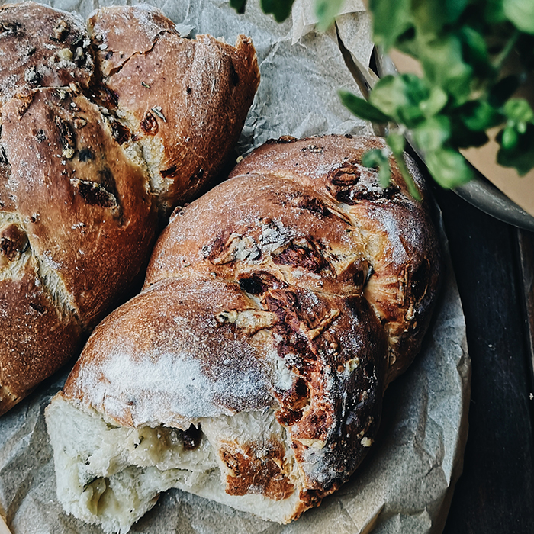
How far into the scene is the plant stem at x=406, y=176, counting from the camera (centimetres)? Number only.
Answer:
28.5
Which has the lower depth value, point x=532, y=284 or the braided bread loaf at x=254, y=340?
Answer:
braided bread loaf at x=254, y=340
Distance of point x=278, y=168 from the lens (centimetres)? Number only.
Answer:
52.3
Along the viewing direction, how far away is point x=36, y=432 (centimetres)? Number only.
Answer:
52.7
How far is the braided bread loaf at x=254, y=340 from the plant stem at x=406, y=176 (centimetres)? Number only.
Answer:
19.7
